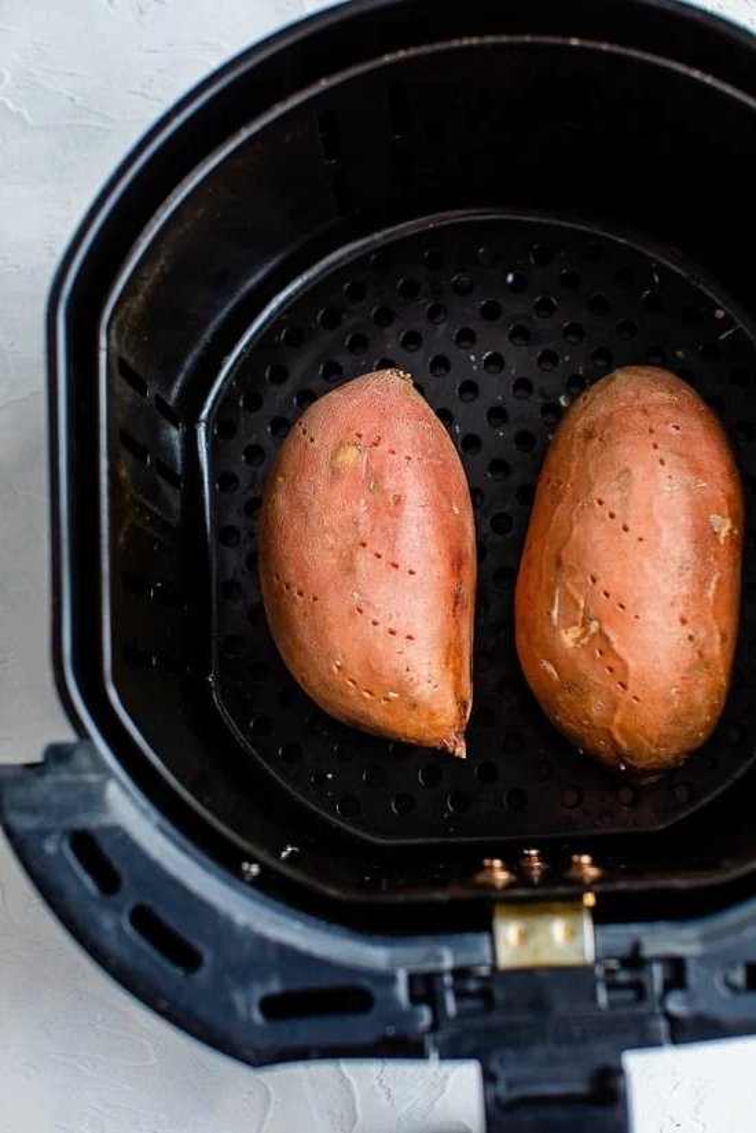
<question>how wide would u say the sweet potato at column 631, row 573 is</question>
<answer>Best guess: 6.8 centimetres.</answer>
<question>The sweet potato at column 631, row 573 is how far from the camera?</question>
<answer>53.6 centimetres, roughly.</answer>
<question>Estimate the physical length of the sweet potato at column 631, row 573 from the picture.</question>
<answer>It's 12.5 centimetres long.</answer>
